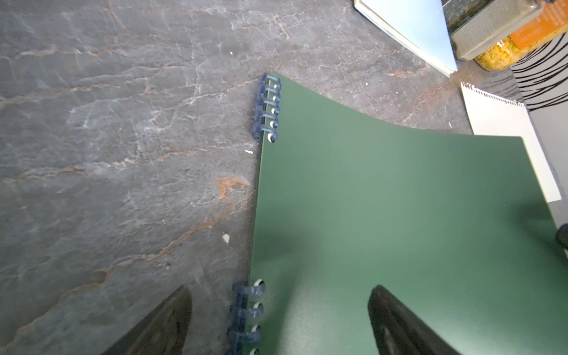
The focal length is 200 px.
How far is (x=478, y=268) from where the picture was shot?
0.168 meters

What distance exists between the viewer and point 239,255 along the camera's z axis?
0.115m

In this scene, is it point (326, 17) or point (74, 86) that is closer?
point (74, 86)

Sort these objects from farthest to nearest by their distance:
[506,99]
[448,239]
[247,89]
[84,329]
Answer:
[506,99], [448,239], [247,89], [84,329]

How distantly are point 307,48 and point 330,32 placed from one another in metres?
0.043

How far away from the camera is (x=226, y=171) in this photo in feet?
0.407

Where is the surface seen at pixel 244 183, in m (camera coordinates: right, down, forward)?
(-0.024, 0.003, 0.127)

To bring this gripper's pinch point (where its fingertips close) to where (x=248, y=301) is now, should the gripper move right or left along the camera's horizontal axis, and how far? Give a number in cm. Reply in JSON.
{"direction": "left", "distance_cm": 1.9}

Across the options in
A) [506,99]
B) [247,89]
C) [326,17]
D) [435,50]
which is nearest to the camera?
[247,89]

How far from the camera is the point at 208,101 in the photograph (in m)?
0.130

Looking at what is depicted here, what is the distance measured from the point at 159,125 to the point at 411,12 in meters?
0.349

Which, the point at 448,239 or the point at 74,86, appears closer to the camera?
the point at 74,86

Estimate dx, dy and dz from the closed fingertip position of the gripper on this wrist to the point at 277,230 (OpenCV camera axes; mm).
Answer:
(-3, -20, 29)

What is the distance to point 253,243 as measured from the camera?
0.118 m

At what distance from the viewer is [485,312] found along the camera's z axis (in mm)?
157

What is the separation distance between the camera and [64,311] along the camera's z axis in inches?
3.24

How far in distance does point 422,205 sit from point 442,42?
270 mm

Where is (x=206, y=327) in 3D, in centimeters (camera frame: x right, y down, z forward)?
(-3.9, 7.0, 10.1)

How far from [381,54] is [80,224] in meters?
0.295

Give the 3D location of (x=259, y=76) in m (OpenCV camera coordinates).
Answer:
(-0.018, -0.073, 0.151)

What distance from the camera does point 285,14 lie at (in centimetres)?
17.9

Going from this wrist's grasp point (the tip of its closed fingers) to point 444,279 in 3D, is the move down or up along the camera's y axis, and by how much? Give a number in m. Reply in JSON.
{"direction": "down", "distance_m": 0.024}

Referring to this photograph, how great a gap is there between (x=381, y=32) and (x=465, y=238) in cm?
23.2

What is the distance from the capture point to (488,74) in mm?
365

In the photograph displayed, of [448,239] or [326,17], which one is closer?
[448,239]

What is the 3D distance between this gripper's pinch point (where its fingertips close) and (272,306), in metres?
0.024

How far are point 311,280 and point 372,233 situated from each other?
0.190 feet
